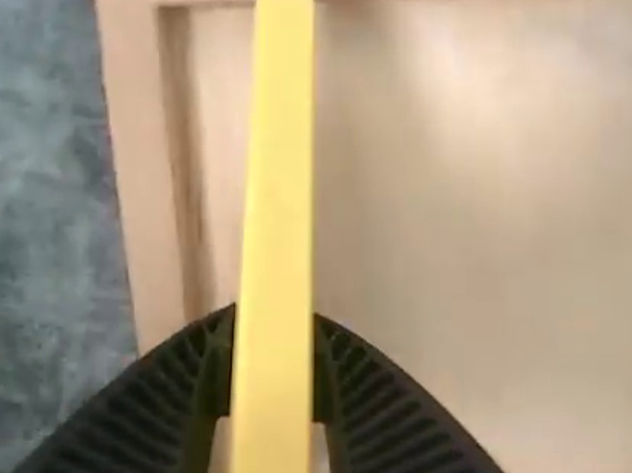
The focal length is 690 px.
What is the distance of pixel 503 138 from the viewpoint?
0.157 meters

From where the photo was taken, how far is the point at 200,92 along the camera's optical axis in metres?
0.157

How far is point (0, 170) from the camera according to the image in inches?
6.58

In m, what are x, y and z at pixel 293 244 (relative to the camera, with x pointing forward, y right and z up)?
(0.115, -0.004, -0.001)

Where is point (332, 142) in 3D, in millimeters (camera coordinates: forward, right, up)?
(159, 4, 22)

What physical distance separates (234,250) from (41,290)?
0.166ft

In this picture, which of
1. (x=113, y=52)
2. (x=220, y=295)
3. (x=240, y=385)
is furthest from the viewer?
(x=220, y=295)

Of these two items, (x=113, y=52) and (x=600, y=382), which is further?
(x=600, y=382)

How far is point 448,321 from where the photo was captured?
17.2 centimetres

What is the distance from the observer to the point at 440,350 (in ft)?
0.570

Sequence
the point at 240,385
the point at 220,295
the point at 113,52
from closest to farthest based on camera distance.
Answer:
1. the point at 240,385
2. the point at 113,52
3. the point at 220,295

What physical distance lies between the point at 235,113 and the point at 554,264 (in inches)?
3.26

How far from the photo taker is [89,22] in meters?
0.156

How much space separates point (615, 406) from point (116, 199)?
133 millimetres

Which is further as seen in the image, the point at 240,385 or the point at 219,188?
the point at 219,188

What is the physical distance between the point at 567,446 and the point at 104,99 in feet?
0.467

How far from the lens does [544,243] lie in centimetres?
16.4

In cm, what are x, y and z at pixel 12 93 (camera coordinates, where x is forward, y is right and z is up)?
(16.2, -7.2, 3.4)

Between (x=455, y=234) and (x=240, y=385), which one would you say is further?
(x=455, y=234)

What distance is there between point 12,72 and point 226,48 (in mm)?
52

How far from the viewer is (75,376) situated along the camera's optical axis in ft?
0.594

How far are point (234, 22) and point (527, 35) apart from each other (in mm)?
63

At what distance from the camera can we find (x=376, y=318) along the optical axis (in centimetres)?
17.2
